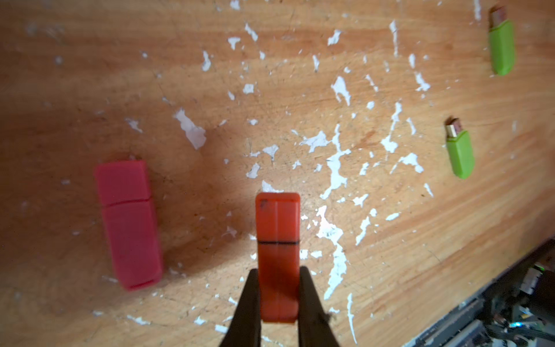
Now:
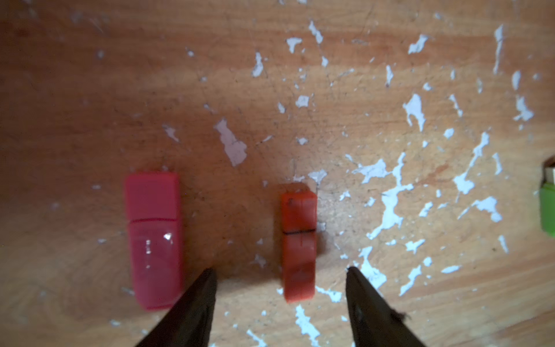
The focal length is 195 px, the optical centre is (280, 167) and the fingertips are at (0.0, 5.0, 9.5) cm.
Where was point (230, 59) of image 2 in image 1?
[181, 58]
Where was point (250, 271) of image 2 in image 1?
[224, 242]
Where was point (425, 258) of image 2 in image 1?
[371, 210]
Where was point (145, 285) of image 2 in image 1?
[125, 266]
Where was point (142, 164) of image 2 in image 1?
[109, 155]
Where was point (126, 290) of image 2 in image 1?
[106, 278]
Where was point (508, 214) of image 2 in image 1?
[427, 166]
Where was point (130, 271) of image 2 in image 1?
[108, 257]
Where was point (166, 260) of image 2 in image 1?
[144, 239]
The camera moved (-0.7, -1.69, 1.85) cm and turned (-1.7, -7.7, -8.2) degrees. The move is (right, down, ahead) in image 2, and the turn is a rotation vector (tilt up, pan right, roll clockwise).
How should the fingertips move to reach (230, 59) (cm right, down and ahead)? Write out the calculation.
In image 1: (181, 58)
Lens distortion: small
With the camera's turn undone = (181, 58) rotated by (1.7, 7.7, 8.2) degrees = (227, 45)
Parallax in y = 45 - 59 = -14 px
Pixels from centre = 45 - 167 = -122 px
Depth = (focal length * move down - pixels from centre * move ahead) / parallax = (195 * (-1.69) - (-122) * 1.85) / (-14) = (-329.55 - (-225.7)) / (-14) = -103.85 / (-14) = 7.4 cm
Right of the camera: about -1.9 cm
Down from the camera: about -3.9 cm
Offset = (right, down, depth) - fingertips = (-1.9, -3.9, 7.4) - (0.0, 5.0, 9.5) = (-1.9, -8.9, -2.1) cm
Would closing now pinch that exact spot? no
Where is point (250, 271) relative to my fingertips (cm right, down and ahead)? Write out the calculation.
In image 1: (224, 242)
Lens distortion: small
With the camera's turn undone = (224, 242) rotated by (1.7, 7.7, 8.2) degrees = (243, 227)
Parallax in y = 227 - 271 = -44 px
Pixels from centre = 227 - 167 = 60 px
Depth = (focal length * move down - pixels from centre * move ahead) / parallax = (195 * (-1.69) - 60 * 1.85) / (-44) = (-329.55 - 111) / (-44) = -440.55 / (-44) = 10.0 cm
Right of the camera: about -1.5 cm
Down from the camera: about 5.0 cm
Offset = (right, down, depth) - fingertips = (-1.5, 5.0, 10.0) - (0.0, 5.0, 9.5) = (-1.5, 0.0, 0.5) cm
Would closing now pinch that exact spot? yes
